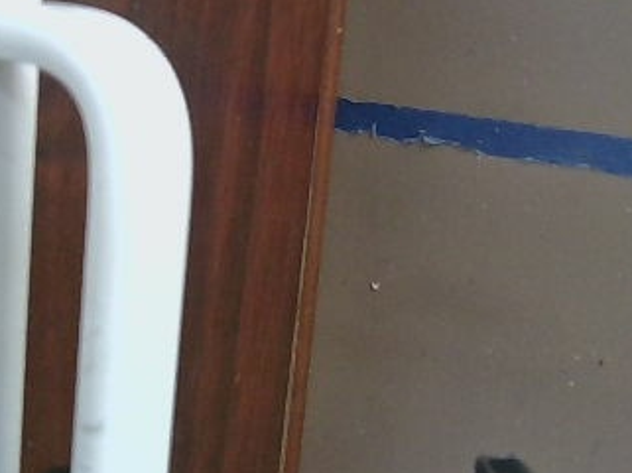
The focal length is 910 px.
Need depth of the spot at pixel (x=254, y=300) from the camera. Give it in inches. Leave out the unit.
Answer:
9.3
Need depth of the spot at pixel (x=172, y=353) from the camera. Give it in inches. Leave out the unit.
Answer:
4.7
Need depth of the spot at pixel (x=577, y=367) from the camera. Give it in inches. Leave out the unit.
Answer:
9.9
